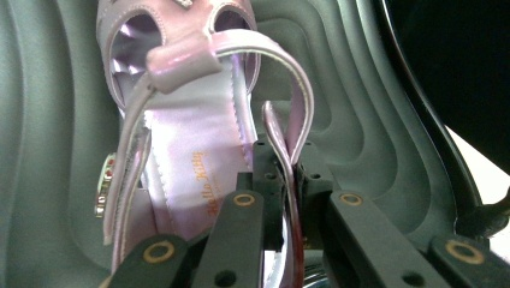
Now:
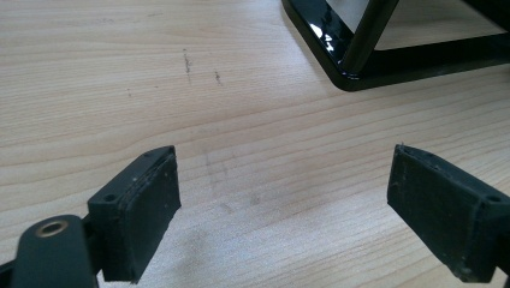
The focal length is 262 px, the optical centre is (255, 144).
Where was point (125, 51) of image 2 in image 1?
out of view
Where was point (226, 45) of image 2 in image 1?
out of view
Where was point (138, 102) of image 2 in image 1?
out of view
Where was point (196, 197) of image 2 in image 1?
out of view
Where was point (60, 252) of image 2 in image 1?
on the gripper
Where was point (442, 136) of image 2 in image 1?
out of view
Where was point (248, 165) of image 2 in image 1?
out of view
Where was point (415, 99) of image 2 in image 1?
out of view
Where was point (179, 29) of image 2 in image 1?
out of view
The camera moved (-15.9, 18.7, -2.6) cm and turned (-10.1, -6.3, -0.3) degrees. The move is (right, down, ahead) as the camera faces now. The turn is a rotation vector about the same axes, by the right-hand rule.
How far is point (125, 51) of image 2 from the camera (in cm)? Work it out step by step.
Same point in image 1: out of view, so can't triangulate
Depth by eye ≈ 20.5 cm
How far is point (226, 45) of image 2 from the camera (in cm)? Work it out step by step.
Same point in image 1: out of view, so can't triangulate
Depth by eye ≈ 22.0 cm
